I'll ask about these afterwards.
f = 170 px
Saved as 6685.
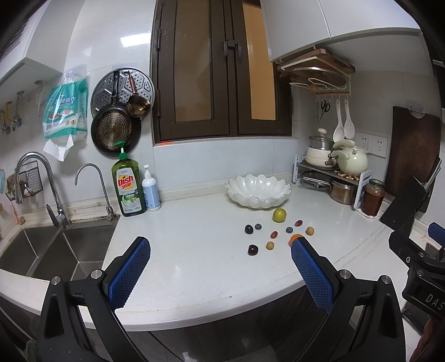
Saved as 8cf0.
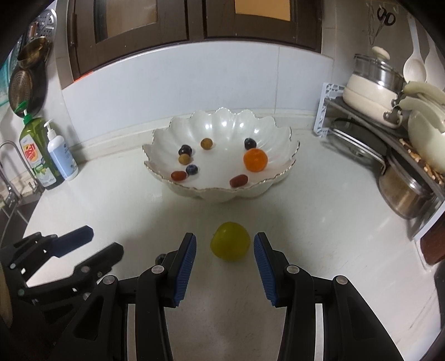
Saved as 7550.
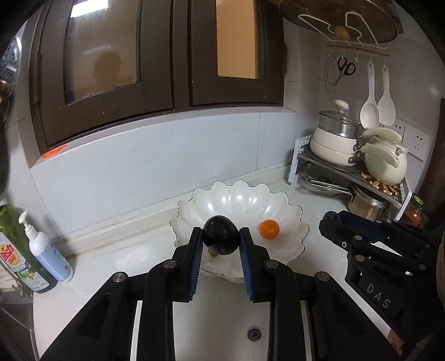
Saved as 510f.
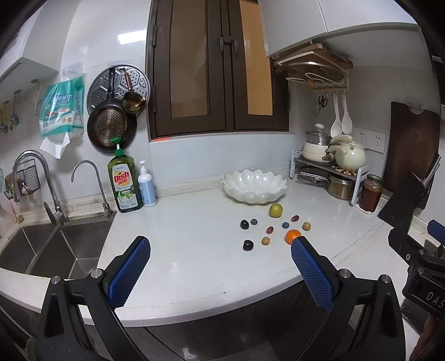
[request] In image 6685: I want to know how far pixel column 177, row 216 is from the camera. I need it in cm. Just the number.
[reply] 62.9
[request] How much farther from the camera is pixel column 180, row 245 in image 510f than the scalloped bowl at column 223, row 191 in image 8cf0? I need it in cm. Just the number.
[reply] 24.5
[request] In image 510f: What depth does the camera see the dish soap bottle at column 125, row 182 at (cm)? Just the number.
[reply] 58.1
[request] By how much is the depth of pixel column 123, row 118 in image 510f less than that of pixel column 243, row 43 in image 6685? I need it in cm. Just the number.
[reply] 11.5
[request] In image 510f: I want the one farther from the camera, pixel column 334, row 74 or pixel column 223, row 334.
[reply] pixel column 334, row 74
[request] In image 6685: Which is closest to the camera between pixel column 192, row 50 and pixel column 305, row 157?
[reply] pixel column 192, row 50
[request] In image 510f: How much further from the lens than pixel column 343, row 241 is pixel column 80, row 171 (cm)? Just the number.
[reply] 18.4
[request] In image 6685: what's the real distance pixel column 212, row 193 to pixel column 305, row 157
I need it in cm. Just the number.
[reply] 52.7
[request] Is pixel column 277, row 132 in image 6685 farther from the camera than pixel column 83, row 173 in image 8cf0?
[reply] yes
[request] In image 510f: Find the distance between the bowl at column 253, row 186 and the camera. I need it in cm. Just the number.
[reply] 80.1
